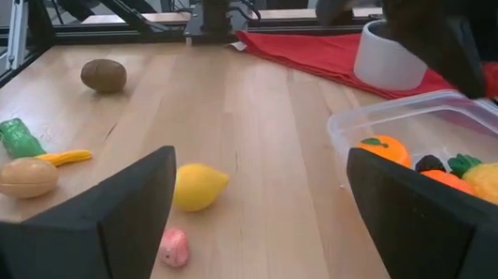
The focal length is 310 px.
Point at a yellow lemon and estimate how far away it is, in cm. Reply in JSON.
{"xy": [200, 181], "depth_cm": 27.5}
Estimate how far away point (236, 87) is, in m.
0.472
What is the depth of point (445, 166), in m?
0.324
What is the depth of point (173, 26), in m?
0.630
